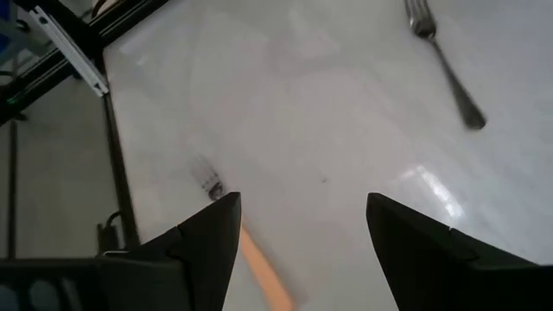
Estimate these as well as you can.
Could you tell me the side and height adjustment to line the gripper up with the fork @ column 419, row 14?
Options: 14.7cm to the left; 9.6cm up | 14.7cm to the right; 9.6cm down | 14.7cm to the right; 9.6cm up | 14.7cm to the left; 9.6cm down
14.7cm to the right; 9.6cm up

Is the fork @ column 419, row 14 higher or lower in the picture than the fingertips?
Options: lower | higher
higher

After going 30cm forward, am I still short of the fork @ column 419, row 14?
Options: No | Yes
No

